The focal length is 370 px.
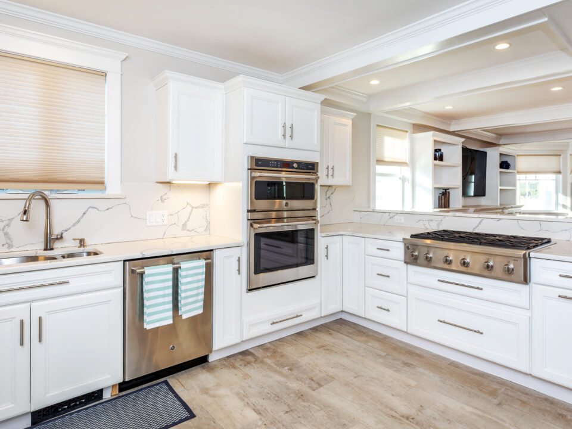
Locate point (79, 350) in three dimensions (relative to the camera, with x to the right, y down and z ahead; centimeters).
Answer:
(-122, 81, 222)

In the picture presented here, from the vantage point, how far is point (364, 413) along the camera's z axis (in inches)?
84.7

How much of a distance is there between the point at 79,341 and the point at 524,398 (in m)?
2.77

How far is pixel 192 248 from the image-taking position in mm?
2647

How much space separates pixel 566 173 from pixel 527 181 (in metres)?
0.76

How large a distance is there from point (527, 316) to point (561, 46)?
1980 mm

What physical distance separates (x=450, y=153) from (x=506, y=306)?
378cm

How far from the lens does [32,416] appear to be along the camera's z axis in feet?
6.99

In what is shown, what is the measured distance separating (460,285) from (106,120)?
2.95 metres

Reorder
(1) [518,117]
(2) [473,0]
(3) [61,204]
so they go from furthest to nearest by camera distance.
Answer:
(1) [518,117] > (3) [61,204] > (2) [473,0]

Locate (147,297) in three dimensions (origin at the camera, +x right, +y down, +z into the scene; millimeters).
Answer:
(-904, 541, 2443)

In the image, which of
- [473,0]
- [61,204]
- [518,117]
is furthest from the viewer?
[518,117]

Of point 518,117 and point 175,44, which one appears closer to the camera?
point 175,44

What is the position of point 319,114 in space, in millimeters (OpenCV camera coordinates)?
(315, -920, 3364)

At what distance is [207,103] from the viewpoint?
9.86 ft

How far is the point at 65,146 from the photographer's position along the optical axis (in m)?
2.71

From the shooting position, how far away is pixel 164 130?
2.91 meters

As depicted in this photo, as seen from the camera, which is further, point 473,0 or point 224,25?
point 224,25

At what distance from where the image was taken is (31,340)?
208 cm

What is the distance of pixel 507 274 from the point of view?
92.8 inches

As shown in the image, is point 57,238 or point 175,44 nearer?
point 57,238

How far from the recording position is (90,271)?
7.41 ft

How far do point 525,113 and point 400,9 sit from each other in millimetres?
3891
